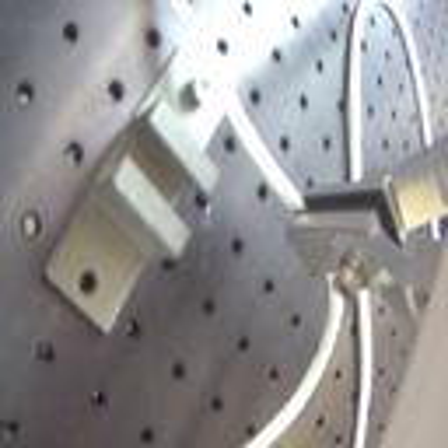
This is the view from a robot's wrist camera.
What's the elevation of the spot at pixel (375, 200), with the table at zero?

0.071 m

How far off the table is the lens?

0.136 m

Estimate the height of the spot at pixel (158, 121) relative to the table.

0.029 m

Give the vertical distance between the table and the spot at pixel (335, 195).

0.053 m

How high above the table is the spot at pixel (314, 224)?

0.053 m

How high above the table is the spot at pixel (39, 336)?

0.000 m

